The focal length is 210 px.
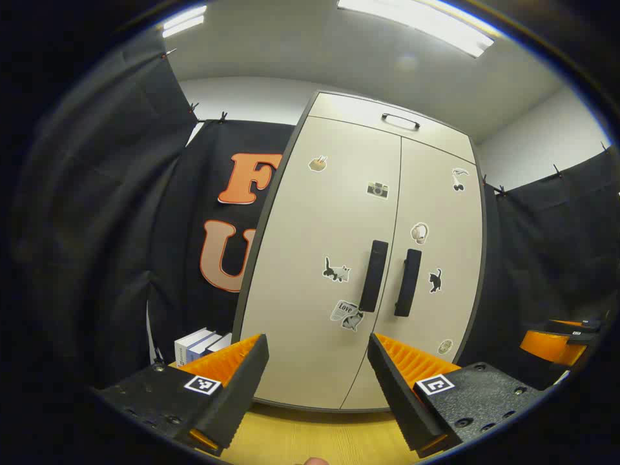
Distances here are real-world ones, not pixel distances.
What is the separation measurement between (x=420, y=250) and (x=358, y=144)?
317mm

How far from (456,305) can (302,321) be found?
1.180ft

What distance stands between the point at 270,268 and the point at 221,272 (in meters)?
0.594

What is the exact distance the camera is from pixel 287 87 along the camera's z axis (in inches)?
52.51

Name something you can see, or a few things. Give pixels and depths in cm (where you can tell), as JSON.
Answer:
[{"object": "dark handle", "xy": [416, 126], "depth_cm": 47.5}, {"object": "cream double-door shoe cabinet", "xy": [321, 227], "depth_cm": 39.9}, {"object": "wooden floor", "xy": [309, 438]}]

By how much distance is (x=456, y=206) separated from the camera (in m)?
0.406

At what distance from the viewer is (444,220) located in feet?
1.343

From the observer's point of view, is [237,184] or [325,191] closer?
[325,191]

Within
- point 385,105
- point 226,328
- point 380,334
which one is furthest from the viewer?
point 226,328

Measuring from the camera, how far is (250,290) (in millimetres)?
374

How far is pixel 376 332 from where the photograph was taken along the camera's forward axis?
1.206 ft

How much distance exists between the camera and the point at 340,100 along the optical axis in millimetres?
500

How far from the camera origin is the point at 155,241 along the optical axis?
0.751m

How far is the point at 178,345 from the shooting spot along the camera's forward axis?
0.334 meters

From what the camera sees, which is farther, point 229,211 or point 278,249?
point 229,211

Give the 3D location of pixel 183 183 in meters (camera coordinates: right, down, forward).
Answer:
(-0.606, -0.265, 0.832)

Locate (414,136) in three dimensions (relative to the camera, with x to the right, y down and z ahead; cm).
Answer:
(28.8, -30.6, 46.4)

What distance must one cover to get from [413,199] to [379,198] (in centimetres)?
8.5
